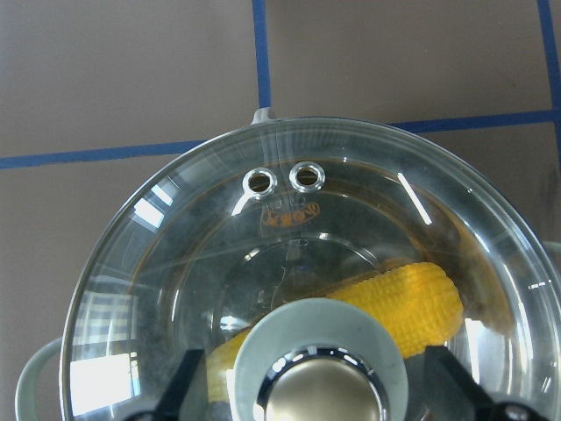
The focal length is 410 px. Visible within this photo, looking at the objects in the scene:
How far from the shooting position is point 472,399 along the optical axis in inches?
4.32

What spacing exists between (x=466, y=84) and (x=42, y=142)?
35.8 centimetres

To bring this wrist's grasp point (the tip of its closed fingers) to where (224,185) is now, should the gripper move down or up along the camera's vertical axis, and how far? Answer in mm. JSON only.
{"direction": "up", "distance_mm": 72}

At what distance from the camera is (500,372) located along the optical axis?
0.211 metres

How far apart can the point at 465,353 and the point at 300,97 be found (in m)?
0.223

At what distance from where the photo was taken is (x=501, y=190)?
0.325 m

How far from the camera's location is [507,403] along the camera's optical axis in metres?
0.109

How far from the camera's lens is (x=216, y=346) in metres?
0.254

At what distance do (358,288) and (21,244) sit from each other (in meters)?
0.281

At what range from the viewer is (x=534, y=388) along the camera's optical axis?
0.645 feet

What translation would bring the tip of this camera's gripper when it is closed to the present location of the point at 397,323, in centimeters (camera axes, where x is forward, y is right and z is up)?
(6.8, 5.2, -0.5)

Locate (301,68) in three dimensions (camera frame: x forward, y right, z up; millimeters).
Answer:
(338, 13, 116)

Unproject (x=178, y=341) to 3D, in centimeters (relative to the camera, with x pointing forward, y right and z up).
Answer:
(23.6, -6.3, -7.8)

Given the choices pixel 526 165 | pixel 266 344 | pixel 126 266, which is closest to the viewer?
pixel 266 344

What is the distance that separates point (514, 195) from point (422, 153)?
0.554 feet

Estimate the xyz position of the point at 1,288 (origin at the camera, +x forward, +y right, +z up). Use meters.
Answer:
(0.334, -0.236, -0.067)

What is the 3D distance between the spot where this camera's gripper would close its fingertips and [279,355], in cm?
2.0

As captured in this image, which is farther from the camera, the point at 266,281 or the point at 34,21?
the point at 34,21

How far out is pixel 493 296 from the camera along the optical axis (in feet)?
0.693

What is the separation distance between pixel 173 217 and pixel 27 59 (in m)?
0.249

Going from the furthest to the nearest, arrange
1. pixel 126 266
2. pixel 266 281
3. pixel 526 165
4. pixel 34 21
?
1. pixel 34 21
2. pixel 526 165
3. pixel 266 281
4. pixel 126 266

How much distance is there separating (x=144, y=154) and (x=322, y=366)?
0.260 meters

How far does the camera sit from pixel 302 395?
0.133 m

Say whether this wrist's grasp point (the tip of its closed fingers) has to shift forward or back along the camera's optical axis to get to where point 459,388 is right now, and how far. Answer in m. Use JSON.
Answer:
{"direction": "back", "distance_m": 0.044}

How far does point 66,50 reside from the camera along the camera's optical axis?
0.347m

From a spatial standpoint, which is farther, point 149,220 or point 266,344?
point 149,220
